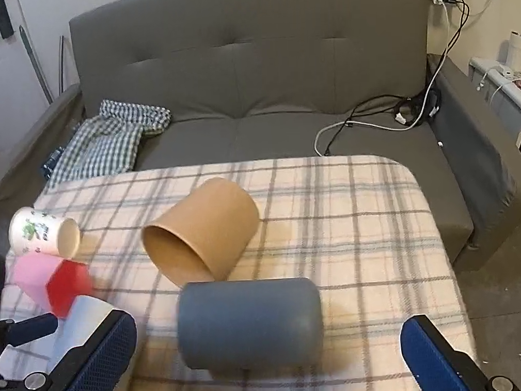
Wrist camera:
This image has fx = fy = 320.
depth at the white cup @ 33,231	12.1 inches
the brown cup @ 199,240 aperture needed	3.0 inches
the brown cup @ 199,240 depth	9.7 inches
